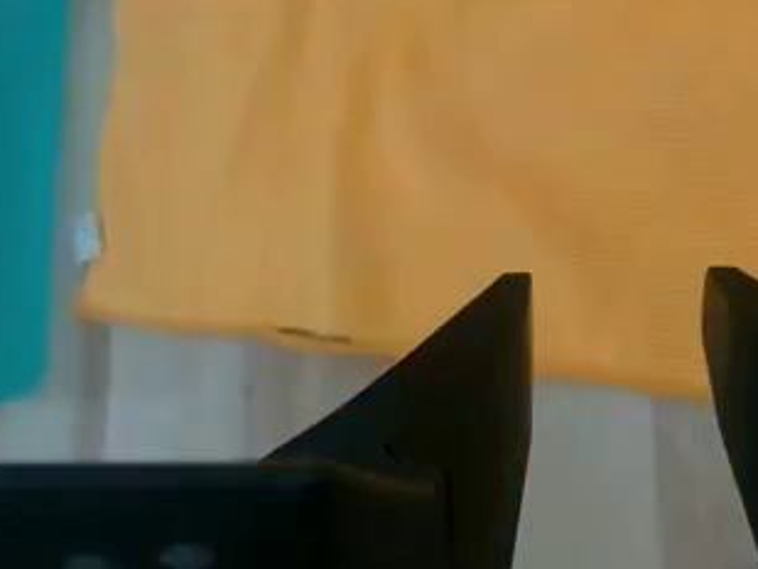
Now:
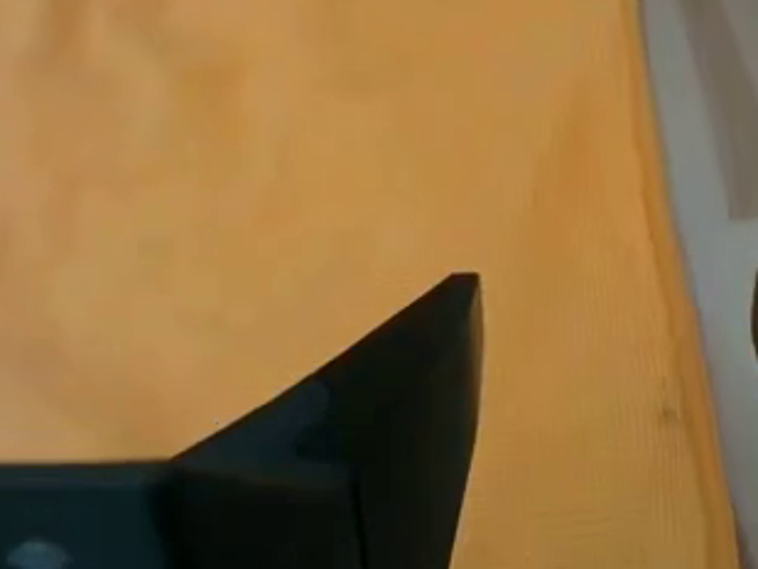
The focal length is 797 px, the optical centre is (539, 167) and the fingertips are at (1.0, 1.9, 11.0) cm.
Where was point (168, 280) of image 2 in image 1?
[555, 74]
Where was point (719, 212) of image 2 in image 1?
out of view
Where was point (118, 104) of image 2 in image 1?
out of view
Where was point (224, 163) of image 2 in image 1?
out of view
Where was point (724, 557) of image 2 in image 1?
out of view
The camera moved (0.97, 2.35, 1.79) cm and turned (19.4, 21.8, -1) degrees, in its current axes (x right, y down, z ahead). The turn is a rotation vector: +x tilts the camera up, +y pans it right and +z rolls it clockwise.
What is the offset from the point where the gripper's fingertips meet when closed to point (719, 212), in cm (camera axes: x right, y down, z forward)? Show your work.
In image 1: out of view, so can't triangulate
Estimated depth ≈ 18.1 cm
Right of the camera = (x − centre x) × depth / focal length = (719 − 539) × 18.1 / 797 = 4.1 cm
Down from the camera = (y − centre y) × depth / focal length = (212 − 167) × 18.1 / 797 = 1.0 cm
Offset = (right, down, depth) − fingertips = (4.1, 1.0, 18.1) − (1.0, 1.9, 11.0) = (3.1, -0.9, 7.1) cm
If I closed now, would that point be between the fingertips? no
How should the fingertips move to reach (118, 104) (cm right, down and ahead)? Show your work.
In image 1: out of view, so can't triangulate
Estimated depth ≈ 23.3 cm
Right of the camera = (x − centre x) × depth / focal length = (118 − 539) × 23.3 / 797 = -12.3 cm
Down from the camera = (y − centre y) × depth / focal length = (104 − 167) × 23.3 / 797 = -1.8 cm
Offset = (right, down, depth) − fingertips = (-12.3, -1.8, 23.3) − (1.0, 1.9, 11.0) = (-13.3, -3.7, 12.3) cm
If I closed now, would that point be between the fingertips? no
